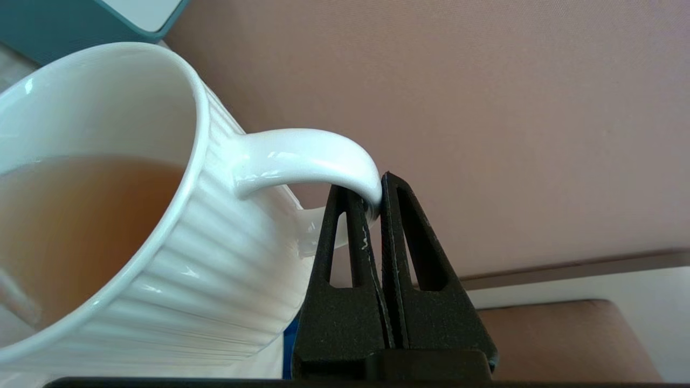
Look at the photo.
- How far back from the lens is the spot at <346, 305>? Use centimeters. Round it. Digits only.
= 8
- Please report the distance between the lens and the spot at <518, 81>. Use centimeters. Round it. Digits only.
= 31
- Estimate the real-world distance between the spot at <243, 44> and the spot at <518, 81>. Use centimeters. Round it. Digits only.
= 26
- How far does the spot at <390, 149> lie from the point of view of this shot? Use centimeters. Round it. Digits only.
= 39
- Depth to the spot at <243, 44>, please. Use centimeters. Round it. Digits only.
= 33
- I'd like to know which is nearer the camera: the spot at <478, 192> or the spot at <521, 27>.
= spot at <521, 27>
